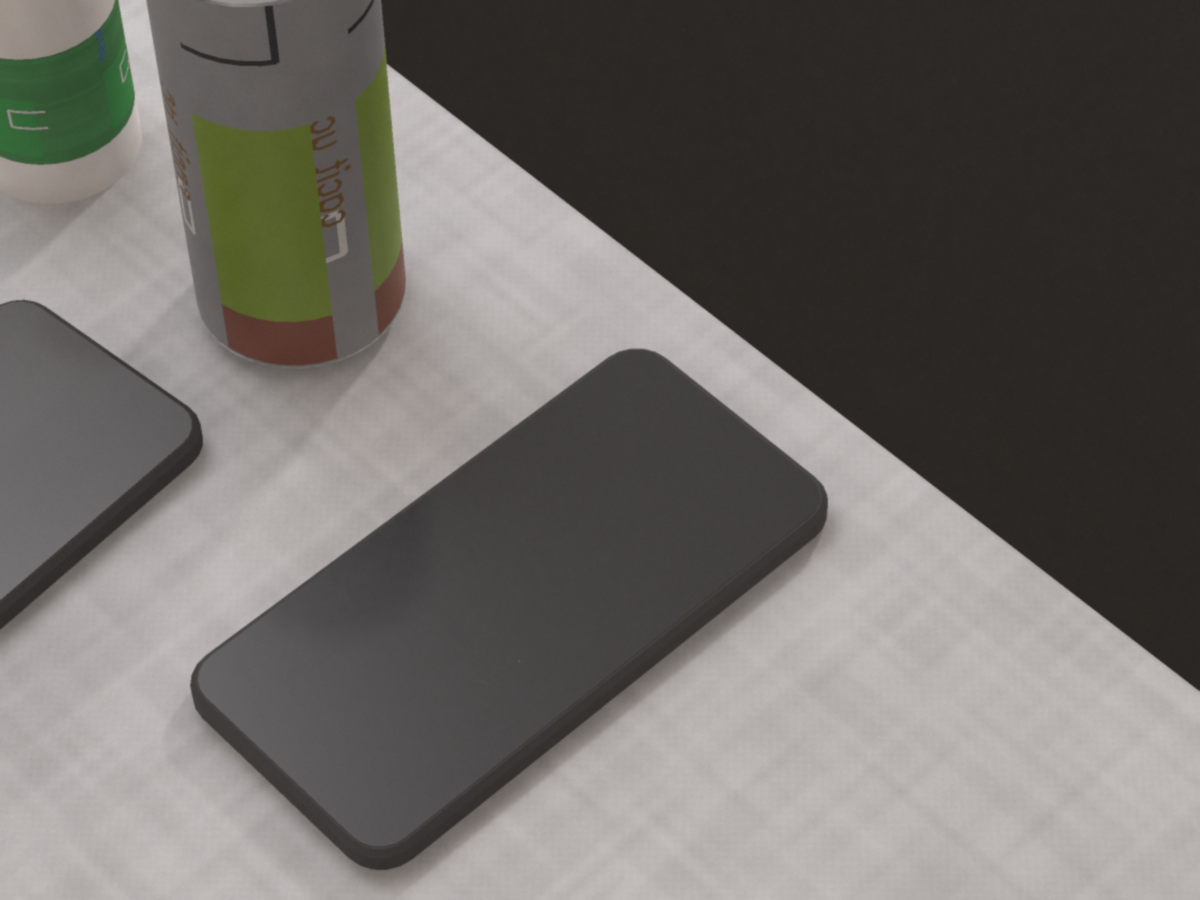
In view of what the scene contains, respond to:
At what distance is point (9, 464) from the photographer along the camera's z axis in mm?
803

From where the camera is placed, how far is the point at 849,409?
122.1 cm

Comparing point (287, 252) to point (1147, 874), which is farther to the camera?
point (287, 252)

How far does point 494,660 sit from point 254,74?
0.144m

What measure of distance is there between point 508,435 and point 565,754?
88mm

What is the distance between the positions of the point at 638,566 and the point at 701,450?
0.038 m

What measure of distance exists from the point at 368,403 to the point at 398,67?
0.532 meters

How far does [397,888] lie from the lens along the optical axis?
2.425 ft

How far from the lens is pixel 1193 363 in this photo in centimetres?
104.2

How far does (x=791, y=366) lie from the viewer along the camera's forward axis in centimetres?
123.5

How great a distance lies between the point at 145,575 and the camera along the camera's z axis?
793mm

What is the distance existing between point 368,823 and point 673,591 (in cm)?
9.3

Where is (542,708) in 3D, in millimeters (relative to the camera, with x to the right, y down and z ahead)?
(-13, 59, 758)

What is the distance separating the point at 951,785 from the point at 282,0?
23.1cm

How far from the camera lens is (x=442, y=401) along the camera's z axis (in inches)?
32.45

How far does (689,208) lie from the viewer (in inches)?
48.22

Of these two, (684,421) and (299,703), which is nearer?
(299,703)

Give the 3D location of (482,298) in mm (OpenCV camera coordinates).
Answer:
(-30, -38, 845)

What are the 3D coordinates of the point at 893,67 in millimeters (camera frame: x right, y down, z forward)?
(95, -123, 1073)

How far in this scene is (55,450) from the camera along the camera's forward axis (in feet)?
2.644
